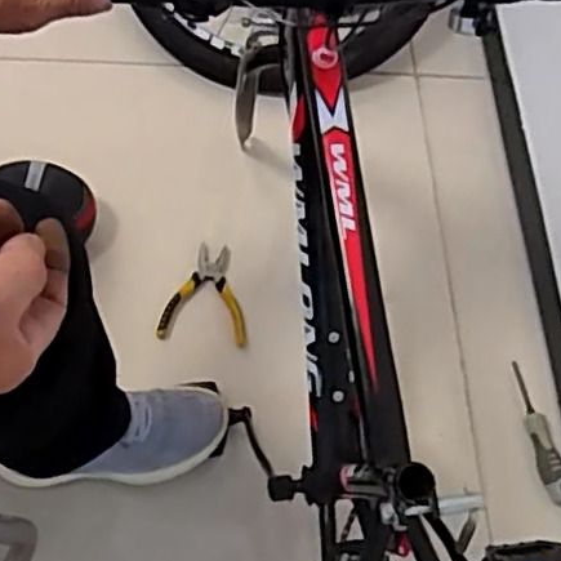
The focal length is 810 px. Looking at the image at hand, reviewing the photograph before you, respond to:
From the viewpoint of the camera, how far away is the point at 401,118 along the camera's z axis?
1.35 meters

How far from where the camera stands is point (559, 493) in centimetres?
106.1

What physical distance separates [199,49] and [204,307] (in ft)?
1.43

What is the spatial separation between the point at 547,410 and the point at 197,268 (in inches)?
19.83

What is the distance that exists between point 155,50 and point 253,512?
0.73 meters

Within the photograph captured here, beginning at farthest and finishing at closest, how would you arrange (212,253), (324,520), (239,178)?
(239,178) > (212,253) > (324,520)

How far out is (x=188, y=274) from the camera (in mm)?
1126

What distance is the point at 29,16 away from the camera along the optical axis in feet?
1.96

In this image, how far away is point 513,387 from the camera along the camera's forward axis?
1126 millimetres

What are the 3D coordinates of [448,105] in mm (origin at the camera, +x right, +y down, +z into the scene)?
(267, -282, 1338)

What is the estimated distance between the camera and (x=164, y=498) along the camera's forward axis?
3.285 ft

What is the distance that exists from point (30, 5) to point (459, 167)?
32.97 inches

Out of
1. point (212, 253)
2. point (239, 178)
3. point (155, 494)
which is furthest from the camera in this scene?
point (239, 178)

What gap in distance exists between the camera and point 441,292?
46.56 inches

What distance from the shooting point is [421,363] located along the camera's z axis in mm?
1114

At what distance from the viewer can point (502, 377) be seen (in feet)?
3.72

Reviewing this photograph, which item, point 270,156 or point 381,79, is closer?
point 270,156

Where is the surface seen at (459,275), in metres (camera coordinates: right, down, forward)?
(0.261, -0.007, 1.217)

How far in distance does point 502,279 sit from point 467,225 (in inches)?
4.03

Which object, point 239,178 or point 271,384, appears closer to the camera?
point 271,384

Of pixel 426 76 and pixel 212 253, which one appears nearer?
pixel 212 253

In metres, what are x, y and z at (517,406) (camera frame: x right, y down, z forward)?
(0.314, 0.169, 1.111)

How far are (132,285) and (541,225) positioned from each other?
0.61 m
